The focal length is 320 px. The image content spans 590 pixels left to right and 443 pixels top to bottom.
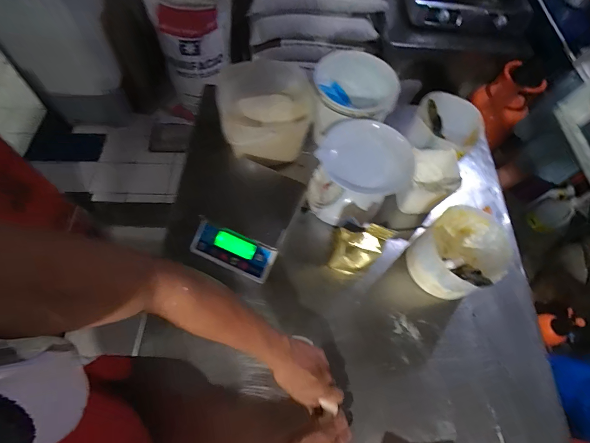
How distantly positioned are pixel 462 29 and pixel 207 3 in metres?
1.346

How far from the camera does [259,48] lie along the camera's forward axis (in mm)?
1817

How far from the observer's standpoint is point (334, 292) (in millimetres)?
731

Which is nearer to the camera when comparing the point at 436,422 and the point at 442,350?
the point at 436,422

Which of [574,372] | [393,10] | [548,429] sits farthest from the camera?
[393,10]

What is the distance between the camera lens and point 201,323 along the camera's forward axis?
44.3 centimetres

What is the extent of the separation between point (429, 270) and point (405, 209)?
0.709ft

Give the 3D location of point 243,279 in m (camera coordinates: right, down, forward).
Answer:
(-0.111, 0.124, 0.683)

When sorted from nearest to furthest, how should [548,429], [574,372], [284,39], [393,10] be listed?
[548,429] → [574,372] → [393,10] → [284,39]

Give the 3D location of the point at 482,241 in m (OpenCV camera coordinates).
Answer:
(0.407, 0.043, 0.692)

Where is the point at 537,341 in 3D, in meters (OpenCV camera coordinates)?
(0.505, 0.251, 0.664)

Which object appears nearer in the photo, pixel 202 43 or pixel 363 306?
pixel 363 306

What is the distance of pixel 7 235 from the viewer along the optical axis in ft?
0.822

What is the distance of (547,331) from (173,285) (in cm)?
167.3

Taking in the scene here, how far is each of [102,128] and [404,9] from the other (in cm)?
177.3

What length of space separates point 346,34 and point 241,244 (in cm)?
156.5

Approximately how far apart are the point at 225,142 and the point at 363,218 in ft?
1.279

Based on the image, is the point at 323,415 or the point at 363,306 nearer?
the point at 323,415

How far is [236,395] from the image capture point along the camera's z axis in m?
0.617

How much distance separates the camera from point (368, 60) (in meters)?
0.777

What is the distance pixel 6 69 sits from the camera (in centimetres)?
175.8

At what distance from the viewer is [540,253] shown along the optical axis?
5.153ft

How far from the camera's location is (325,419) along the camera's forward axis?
1.745 feet
